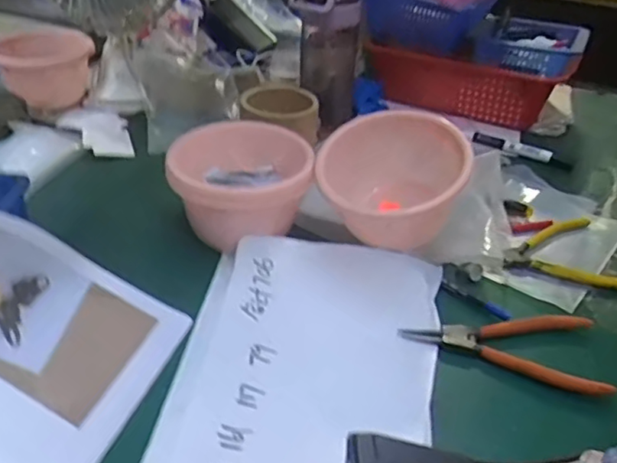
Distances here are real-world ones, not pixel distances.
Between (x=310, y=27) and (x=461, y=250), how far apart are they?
36.8 cm

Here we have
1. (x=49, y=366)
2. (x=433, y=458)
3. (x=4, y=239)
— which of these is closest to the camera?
(x=433, y=458)

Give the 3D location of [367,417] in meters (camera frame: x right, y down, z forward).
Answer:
(0.047, 0.150, 0.491)

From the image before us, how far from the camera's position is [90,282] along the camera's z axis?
539 millimetres

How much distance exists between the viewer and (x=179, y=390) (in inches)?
19.34

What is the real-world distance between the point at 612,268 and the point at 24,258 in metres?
0.60

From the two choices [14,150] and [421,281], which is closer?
[421,281]

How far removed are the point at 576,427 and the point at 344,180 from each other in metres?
0.33

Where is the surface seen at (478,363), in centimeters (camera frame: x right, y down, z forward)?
(14.9, 11.5, 53.6)

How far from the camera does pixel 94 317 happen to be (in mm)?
517

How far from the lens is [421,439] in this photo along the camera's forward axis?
47.9 cm

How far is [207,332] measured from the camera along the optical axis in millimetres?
554

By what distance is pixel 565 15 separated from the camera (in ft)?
6.85

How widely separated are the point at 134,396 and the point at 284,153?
1.065 ft

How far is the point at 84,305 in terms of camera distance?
520 millimetres

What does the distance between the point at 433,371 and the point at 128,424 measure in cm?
25.9

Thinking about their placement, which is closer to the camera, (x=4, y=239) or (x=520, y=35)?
(x=4, y=239)

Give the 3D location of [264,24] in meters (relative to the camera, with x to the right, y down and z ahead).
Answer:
(-0.077, -0.365, 1.065)

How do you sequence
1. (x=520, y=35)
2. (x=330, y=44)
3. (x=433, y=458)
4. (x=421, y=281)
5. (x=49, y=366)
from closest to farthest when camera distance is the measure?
(x=433, y=458)
(x=49, y=366)
(x=421, y=281)
(x=330, y=44)
(x=520, y=35)

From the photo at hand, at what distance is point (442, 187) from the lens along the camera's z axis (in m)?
0.66

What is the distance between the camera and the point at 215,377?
506 millimetres

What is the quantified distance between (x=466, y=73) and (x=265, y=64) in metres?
0.32
